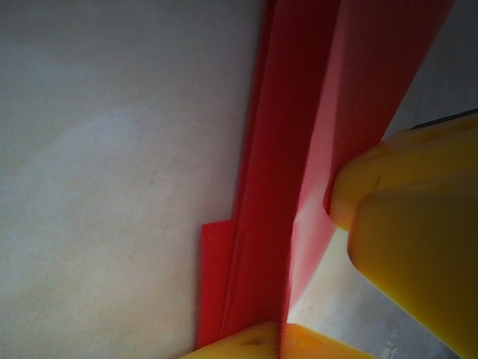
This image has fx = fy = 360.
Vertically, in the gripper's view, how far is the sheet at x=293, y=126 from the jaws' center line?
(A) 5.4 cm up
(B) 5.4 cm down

A

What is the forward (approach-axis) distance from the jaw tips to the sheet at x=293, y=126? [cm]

0.8 cm.

